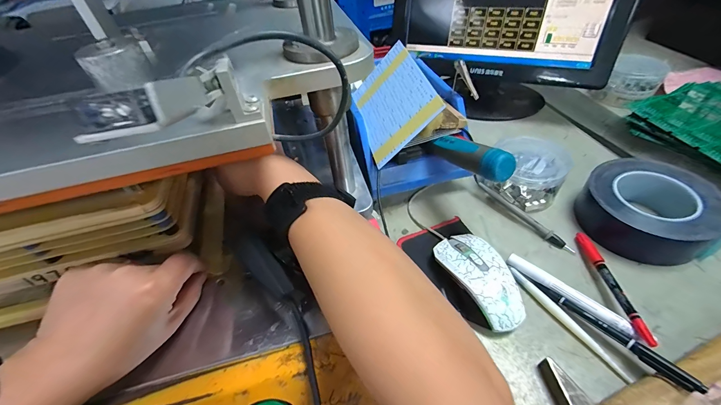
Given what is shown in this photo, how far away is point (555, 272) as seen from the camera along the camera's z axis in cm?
36.2

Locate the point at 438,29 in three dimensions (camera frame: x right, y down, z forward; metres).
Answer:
(0.139, -0.311, 0.550)

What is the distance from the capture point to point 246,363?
0.775 feet

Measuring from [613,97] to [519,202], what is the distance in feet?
1.16

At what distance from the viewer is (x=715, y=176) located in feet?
1.44

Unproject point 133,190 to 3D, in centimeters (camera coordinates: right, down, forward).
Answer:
(-18.0, -1.0, 24.3)

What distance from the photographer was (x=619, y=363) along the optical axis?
28.7cm

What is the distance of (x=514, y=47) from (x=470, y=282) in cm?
41.8

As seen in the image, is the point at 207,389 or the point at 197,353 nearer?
the point at 207,389

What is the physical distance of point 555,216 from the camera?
415 mm

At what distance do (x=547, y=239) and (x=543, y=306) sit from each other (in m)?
0.10

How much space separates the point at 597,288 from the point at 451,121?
0.26 m

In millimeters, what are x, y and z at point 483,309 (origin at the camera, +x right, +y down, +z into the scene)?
(124, 108, 308)

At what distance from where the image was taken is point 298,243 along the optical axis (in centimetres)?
21.2

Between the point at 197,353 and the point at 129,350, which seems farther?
the point at 197,353

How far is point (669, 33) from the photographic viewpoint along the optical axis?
744 mm

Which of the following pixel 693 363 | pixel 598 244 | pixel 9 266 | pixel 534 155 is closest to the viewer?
pixel 9 266

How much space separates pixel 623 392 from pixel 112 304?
0.41 meters

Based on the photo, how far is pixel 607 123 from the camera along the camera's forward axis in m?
0.56

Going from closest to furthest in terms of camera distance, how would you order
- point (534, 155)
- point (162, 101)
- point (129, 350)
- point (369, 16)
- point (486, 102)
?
point (162, 101) → point (129, 350) → point (534, 155) → point (486, 102) → point (369, 16)

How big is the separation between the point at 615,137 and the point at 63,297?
0.76 metres

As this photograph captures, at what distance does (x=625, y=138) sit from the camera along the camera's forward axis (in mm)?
535

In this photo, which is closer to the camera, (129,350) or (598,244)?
(129,350)
